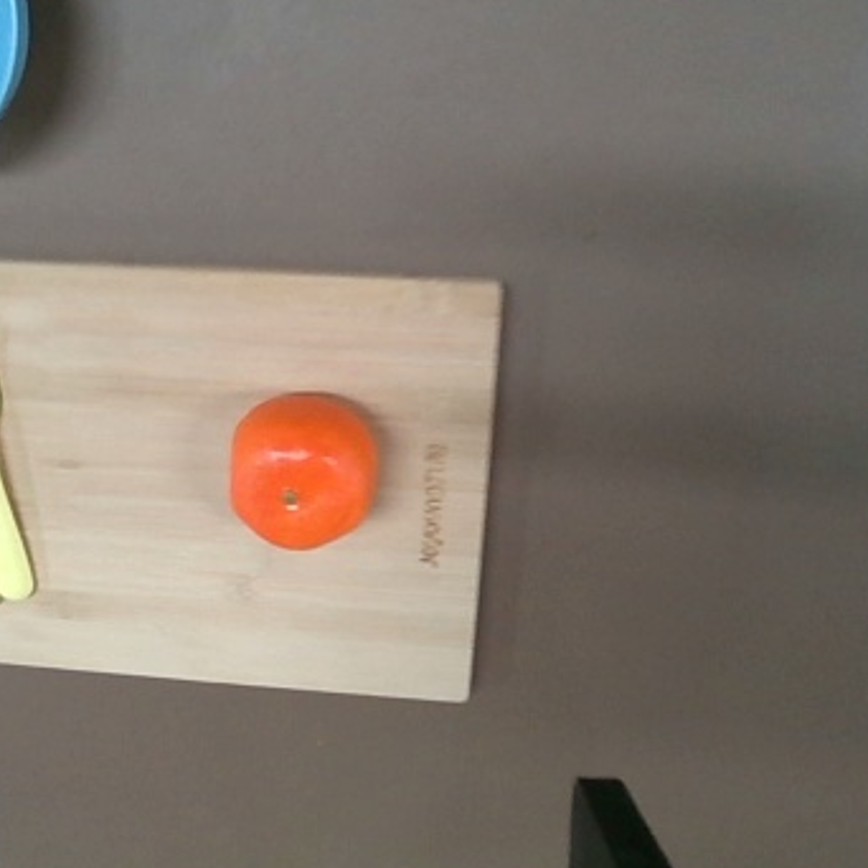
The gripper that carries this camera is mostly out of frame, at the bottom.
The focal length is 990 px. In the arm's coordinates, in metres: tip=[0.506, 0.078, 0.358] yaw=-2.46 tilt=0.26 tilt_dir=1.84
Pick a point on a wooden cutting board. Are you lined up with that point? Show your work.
Wooden cutting board: at (130, 371)
Where the gripper would land: (397, 360)
Gap right in the picture ≈ -0.138 m
Gap up in the picture ≈ -0.007 m
Picture right, in the arm's axes = (cos(yaw), sin(yaw)) = (cos(-2.46), sin(-2.46)) = (-0.777, -0.630)
Picture up, in the arm's axes = (-sin(yaw), cos(yaw)) = (0.630, -0.777)
Move = gap right · picture right + gap up · picture up = -0.138 · (-0.777, -0.630) + (-0.007) · (0.630, -0.777) = (0.103, 0.092) m
New position = tip + move = (0.506, 0.078) + (0.103, 0.092) = (0.609, 0.170) m
Length of the move = √(0.103² + 0.092²) = 0.138 m
Lined up (within 0.02 m)? 0.138 ≥ 0.02, so no
